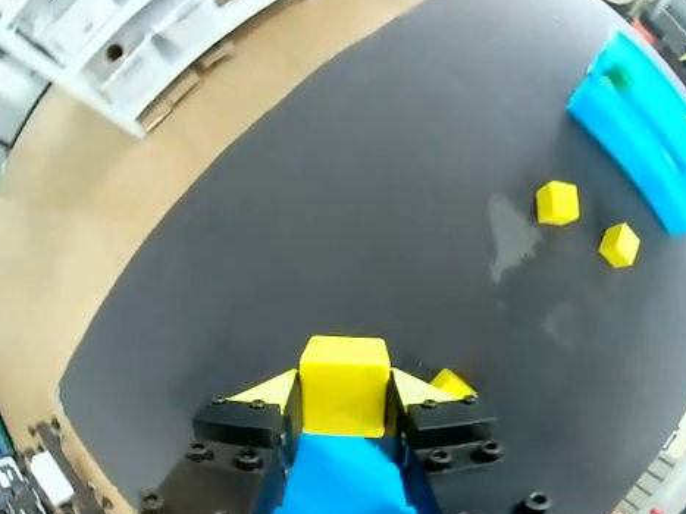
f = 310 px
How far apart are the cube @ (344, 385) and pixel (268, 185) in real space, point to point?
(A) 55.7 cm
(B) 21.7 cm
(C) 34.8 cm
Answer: (B)
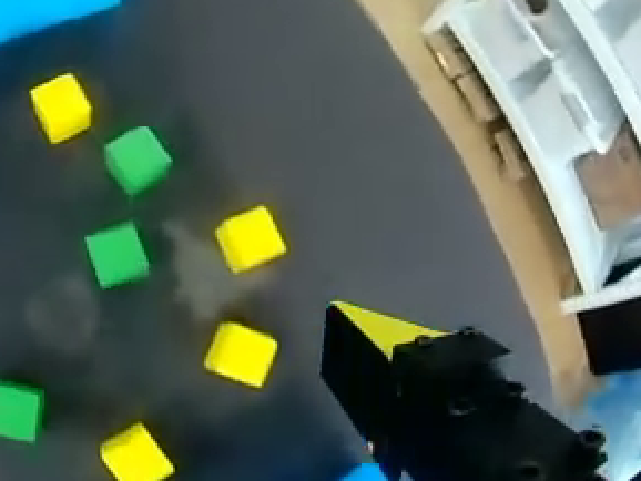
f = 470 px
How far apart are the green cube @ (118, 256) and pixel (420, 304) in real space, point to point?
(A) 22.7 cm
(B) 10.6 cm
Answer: (A)
